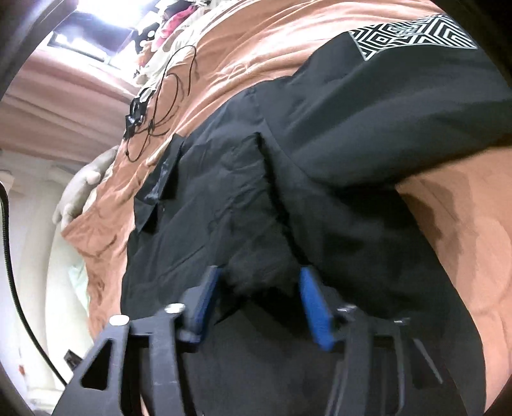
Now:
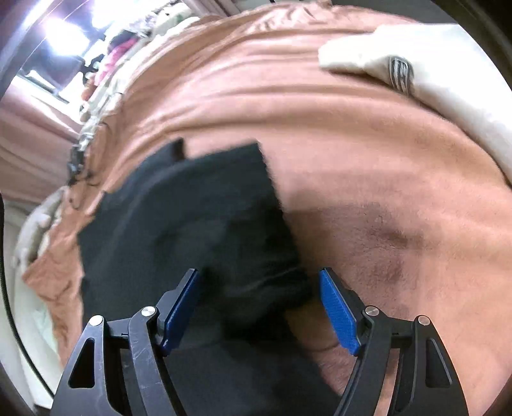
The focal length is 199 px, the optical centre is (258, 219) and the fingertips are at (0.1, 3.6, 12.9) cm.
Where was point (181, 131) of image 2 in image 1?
[286, 68]
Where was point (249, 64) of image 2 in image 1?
[355, 19]
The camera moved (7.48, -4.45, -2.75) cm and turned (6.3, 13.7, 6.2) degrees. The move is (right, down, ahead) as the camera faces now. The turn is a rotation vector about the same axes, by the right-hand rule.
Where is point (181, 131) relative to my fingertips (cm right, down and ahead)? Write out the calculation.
In image 1: (286, 68)
Lens distortion: too large to triangulate
Depth ≈ 23.3 cm
Right of the camera ≈ -10.4 cm
Down from the camera ≈ -11.8 cm
Offset = (right, down, depth) - fingertips = (-10.4, -11.8, 23.3) - (0.1, 3.6, 12.9) = (-10.5, -15.4, 10.4) cm
Between the fingers? no
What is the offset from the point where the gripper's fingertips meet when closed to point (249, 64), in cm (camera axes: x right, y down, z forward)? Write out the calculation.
In image 1: (355, 19)
Lens distortion: too large to triangulate
Depth ≈ 21.3 cm
Right of the camera ≈ -1.3 cm
Down from the camera ≈ -21.5 cm
Offset = (right, down, depth) - fingertips = (-1.3, -21.5, 21.3) - (0.1, 3.6, 12.9) = (-1.4, -25.1, 8.4) cm
Between the fingers? no
